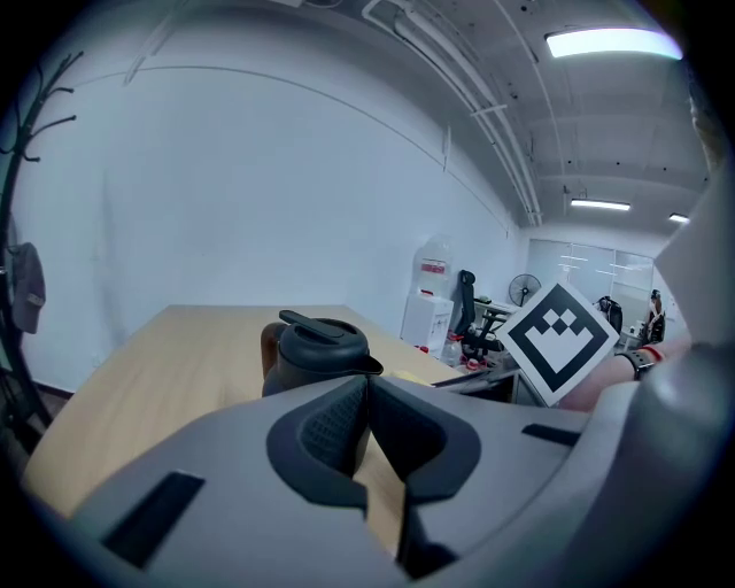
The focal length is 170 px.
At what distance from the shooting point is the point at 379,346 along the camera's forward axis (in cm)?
68.4

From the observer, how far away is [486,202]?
93.11 inches

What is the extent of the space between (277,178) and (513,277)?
5.467 metres

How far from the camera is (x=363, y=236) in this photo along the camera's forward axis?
1.255 m

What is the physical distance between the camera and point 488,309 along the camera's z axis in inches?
92.88

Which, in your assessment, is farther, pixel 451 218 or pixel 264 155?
pixel 451 218

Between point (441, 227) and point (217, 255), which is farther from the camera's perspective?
point (441, 227)

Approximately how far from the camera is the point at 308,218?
1.011 meters

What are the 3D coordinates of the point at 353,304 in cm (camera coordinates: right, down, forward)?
(-12.5, 10.3, 131.2)

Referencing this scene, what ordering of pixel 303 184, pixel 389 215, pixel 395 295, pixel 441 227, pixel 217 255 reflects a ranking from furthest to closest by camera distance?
pixel 441 227
pixel 395 295
pixel 389 215
pixel 303 184
pixel 217 255

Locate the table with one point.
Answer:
(172, 356)

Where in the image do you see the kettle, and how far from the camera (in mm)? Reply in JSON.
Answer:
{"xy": [317, 356], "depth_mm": 155}

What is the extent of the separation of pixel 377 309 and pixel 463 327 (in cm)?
139.8

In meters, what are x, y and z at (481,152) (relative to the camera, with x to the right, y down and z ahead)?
(1.875, -2.336, 2.152)

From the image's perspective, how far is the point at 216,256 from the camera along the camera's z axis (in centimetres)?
75.6

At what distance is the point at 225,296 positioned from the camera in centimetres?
81.7

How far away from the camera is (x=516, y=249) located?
3.774 m

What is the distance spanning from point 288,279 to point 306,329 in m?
0.937

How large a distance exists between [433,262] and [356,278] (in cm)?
70.1
